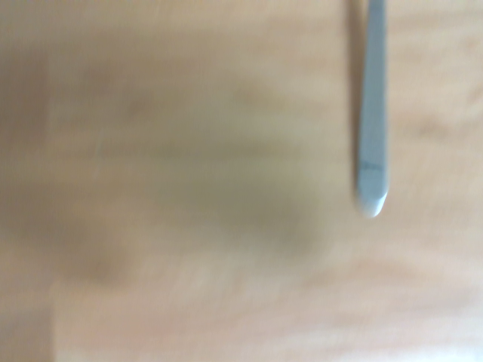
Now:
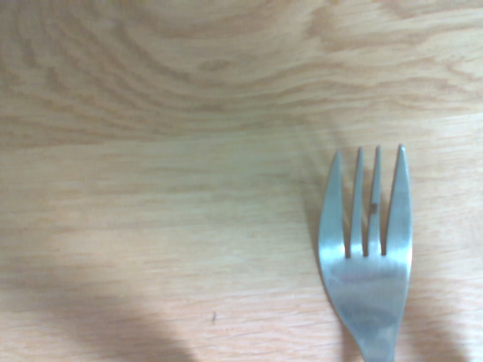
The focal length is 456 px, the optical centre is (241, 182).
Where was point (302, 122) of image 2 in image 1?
out of view
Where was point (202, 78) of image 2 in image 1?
out of view
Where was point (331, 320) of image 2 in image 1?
out of view
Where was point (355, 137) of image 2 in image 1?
out of view
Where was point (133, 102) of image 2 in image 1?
out of view
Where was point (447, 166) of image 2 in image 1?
out of view
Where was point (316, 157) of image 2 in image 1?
out of view
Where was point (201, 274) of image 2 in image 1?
out of view
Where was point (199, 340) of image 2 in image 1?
out of view
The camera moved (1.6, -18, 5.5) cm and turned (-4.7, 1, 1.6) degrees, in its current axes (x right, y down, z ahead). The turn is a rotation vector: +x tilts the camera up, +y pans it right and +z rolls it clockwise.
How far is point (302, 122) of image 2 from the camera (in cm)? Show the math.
In image 1: out of view, so can't triangulate
Depth by eye ≈ 14.1 cm
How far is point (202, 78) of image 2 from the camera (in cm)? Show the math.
In image 1: out of view, so can't triangulate
Depth by eye ≈ 14.0 cm
